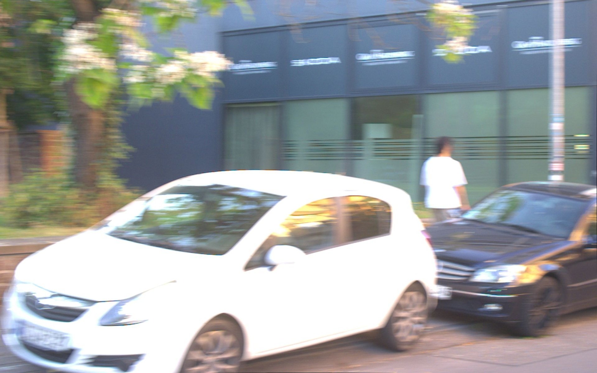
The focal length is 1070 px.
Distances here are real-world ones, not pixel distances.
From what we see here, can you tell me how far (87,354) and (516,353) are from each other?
14.6 ft

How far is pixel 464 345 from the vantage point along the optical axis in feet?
32.7

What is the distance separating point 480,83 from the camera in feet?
65.7

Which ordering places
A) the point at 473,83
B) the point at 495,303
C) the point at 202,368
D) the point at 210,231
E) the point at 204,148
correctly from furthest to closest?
the point at 204,148
the point at 473,83
the point at 495,303
the point at 210,231
the point at 202,368

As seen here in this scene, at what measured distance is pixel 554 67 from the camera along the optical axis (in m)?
19.1

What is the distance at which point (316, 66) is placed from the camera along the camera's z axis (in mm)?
22544

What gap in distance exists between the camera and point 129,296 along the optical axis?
6991 millimetres

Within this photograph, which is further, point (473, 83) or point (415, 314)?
point (473, 83)

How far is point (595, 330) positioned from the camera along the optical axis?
1109 centimetres

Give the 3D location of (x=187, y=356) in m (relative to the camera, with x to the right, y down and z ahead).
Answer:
(-0.72, 1.14, 7.03)

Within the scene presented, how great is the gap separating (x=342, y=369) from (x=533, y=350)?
212cm

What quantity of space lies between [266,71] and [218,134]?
2.06 meters

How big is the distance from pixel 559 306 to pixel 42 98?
53.0 ft

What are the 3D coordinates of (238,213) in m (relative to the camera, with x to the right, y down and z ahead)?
(-0.43, 0.23, 7.97)

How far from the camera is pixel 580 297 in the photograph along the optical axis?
11152 millimetres

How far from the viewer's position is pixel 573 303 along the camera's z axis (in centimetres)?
1094

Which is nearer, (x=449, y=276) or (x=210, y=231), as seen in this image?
(x=210, y=231)

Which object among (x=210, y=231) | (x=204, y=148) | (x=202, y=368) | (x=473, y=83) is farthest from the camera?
(x=204, y=148)

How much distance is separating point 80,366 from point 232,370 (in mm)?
1057

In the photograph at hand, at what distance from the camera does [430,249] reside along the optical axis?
9334 mm

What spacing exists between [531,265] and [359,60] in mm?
11980

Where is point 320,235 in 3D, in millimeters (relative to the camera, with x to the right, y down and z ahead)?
(189, 419, 8500)

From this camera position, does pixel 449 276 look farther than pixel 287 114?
No
